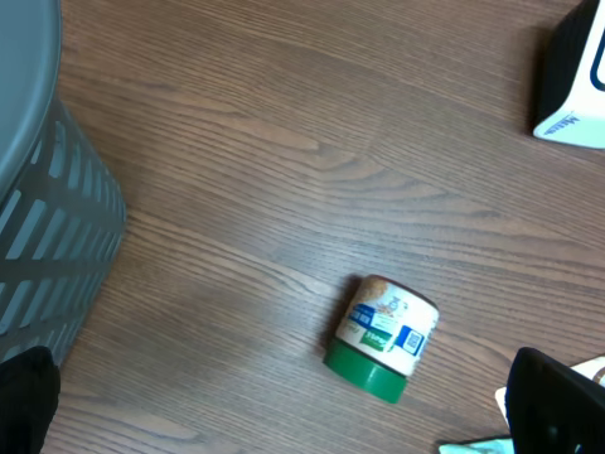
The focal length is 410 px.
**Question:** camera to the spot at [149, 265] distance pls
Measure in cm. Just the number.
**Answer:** 35.7

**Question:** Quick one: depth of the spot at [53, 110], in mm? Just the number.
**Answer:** 154

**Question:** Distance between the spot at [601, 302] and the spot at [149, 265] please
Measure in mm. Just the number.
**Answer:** 426

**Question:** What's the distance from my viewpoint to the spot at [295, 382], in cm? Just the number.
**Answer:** 36.4

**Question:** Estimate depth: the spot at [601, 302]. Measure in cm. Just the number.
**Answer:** 41.4

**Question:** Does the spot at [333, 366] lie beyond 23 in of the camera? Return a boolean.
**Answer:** False

